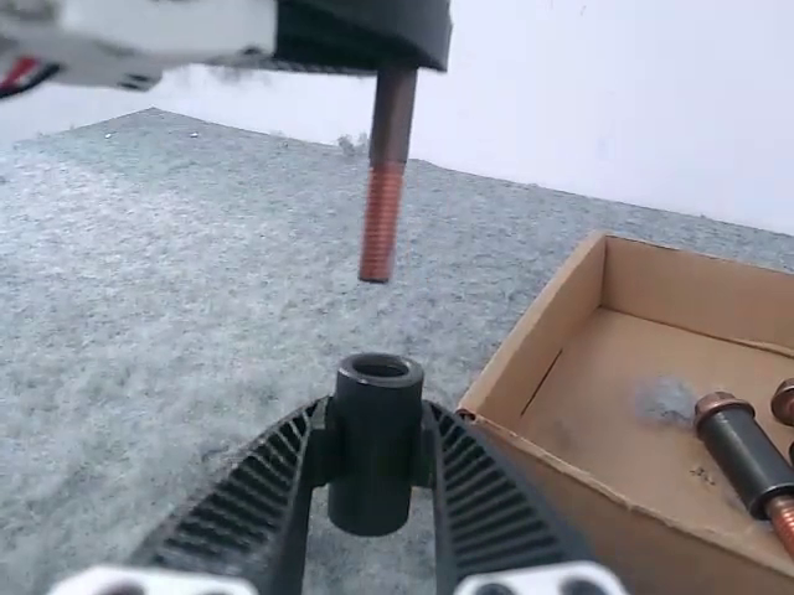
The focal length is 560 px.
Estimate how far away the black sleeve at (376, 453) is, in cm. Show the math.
Actual size: about 3.7 cm
Endpoints: (376, 353), (376, 536)
Size in pixels = 536 - 353 = 183 px
Depth = focal length * actual size / size in pixels = 560 * 3.7 / 183 = 11.3 cm
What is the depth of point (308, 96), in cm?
51.4
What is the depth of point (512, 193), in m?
0.408
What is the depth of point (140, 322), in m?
0.279
